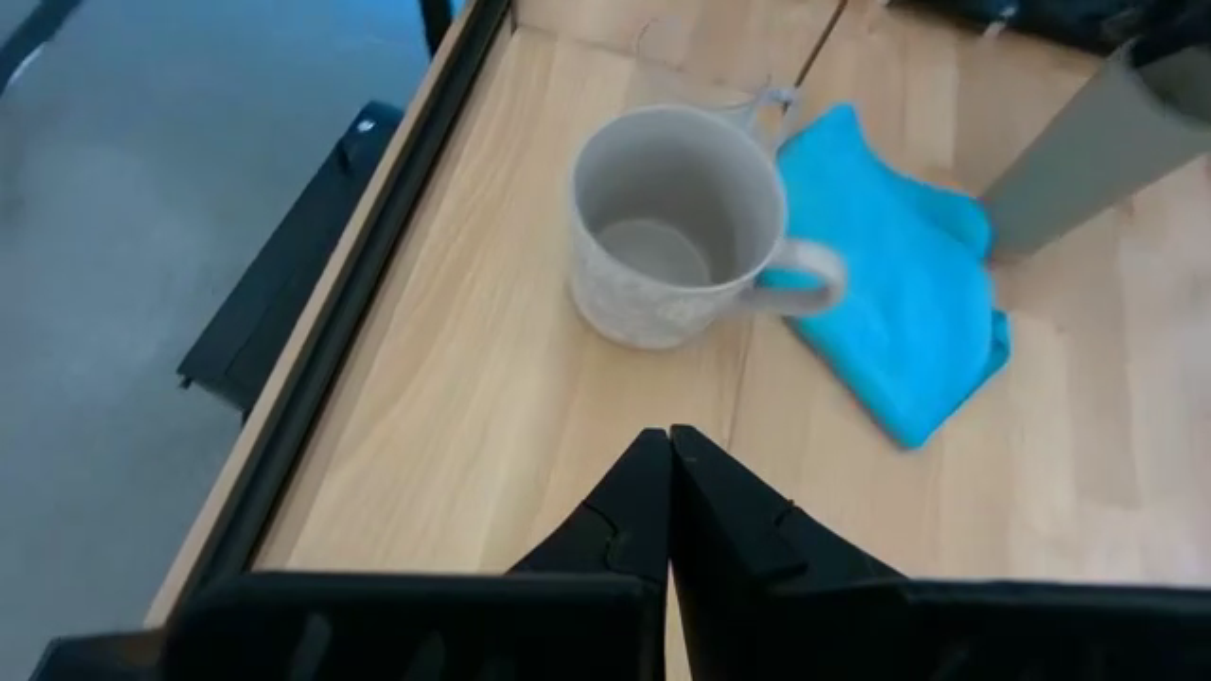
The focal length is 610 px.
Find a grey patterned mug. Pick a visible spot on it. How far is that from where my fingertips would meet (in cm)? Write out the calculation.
Where the fingertips would meet: pixel (668, 454), depth ≈ 11.0 cm
Grey patterned mug: pixel (678, 199), depth ≈ 35.4 cm
Forward = object depth - fingertip depth = 35.4 - 11.0 = 24.4 cm
Right of the fingertips ≈ 2.8 cm
Down from the fingertips ≈ -10.4 cm
Distance = √(forward² + right² + down²) = √(24.4² + 2.8² + (-10.4)²) = 26.7 cm
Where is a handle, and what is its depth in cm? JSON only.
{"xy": [801, 256], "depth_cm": 28.8}
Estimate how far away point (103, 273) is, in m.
1.235
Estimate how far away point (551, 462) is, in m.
0.322
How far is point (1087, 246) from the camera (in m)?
0.487
